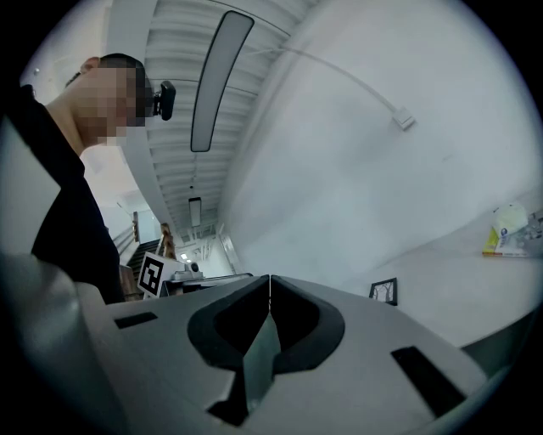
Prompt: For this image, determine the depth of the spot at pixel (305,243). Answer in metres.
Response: 1.053 metres

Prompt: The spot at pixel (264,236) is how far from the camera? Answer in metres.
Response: 1.594 metres

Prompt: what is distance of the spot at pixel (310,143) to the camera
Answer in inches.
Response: 31.8 inches

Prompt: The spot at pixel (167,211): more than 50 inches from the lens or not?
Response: yes

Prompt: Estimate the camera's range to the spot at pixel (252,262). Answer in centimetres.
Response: 213.8 centimetres

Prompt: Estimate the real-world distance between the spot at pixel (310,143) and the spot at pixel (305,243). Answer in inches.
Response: 30.9 inches

